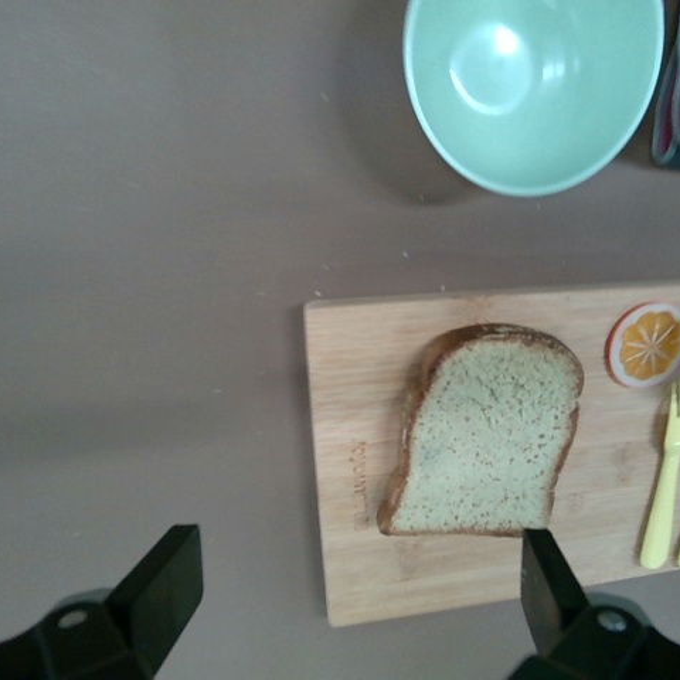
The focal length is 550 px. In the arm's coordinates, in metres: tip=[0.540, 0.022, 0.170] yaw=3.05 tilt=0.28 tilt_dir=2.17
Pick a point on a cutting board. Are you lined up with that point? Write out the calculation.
Cutting board: at (363, 343)
Going straight down, the gripper lands at: (328, 355)
Offset right in the image ≈ 0.021 m
Offset up in the image ≈ 0.006 m
Image right, in the arm's axes = (cos(yaw), sin(yaw)) = (cos(3.05), sin(3.05)) = (-0.996, 0.091)
Image up, in the arm's axes = (-sin(yaw), cos(yaw)) = (-0.091, -0.996)
Move = offset right * image right + offset up * image up = 0.021 * (-0.996, 0.091) + 0.006 * (-0.091, -0.996) = (-0.021, -0.004) m
New position = tip + move = (0.540, 0.022) + (-0.021, -0.004) = (0.519, 0.018) m
Distance to move = sqrt((-0.021)^2 + (-0.004)^2) = 0.021 m
Lined up (within 0.02 m)? 0.021 >= 0.02, so no
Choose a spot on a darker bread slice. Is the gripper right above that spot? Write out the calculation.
Darker bread slice: at (492, 407)
Going straight down, the gripper lands at: (328, 355)
Offset right in the image ≈ 0.095 m
Offset up in the image ≈ -0.034 m
Image right, in the arm's axes = (cos(yaw), sin(yaw)) = (cos(3.05), sin(3.05)) = (-0.996, 0.091)
Image up, in the arm's axes = (-sin(yaw), cos(yaw)) = (-0.091, -0.996)
Move = offset right * image right + offset up * image up = 0.095 * (-0.996, 0.091) + (-0.034) * (-0.091, -0.996) = (-0.092, 0.043) m
New position = tip + move = (0.540, 0.022) + (-0.092, 0.043) = (0.448, 0.065) m
Distance to move = sqrt((-0.092)^2 + 0.043^2) = 0.102 m
Lined up (within 0.02 m)? 0.102 >= 0.02, so no
